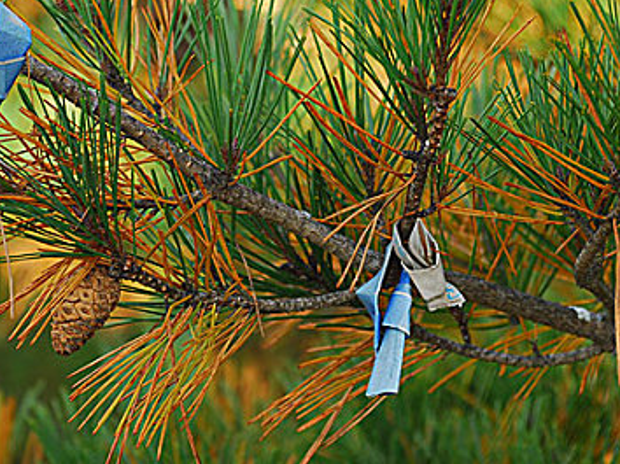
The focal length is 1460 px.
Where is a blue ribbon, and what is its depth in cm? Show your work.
Position in the image: (387, 328)
Opposite edges: (386, 393), (389, 246)
Size in the image = √((389 - 386)² + (393 - 246)²) = 147 px
True size ≈ 7.3 cm
Distance = focal length × true size / size in the image = 1460 × 7.3 / 147 = 72.5 cm
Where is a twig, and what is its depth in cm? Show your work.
Position in the image: (503, 356)
Opposite edges: (412, 337), (608, 351)
Size in the image = √((608 - 412)² + (351 - 337)²) = 196 px
True size ≈ 10.7 cm
Distance = focal length × true size / size in the image = 1460 × 10.7 / 196 = 79.7 cm
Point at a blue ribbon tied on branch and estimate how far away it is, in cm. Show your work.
Position in the image: (401, 302)
Opposite edges: (373, 394), (424, 224)
Size in the image = √((424 - 373)² + (394 - 224)²) = 177 px
True size ≈ 8.8 cm
Distance = focal length × true size / size in the image = 1460 × 8.8 / 177 = 72.6 cm
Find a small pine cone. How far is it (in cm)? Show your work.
Position in the image: (84, 310)
Opposite edges: (55, 351), (109, 275)
Size in the image = √((109 - 55)² + (351 - 275)²) = 93 px
True size ≈ 4.6 cm
Distance = focal length × true size / size in the image = 1460 × 4.6 / 93 = 72.2 cm
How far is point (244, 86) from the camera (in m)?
0.74
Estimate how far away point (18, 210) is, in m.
0.71
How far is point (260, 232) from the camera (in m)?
0.85
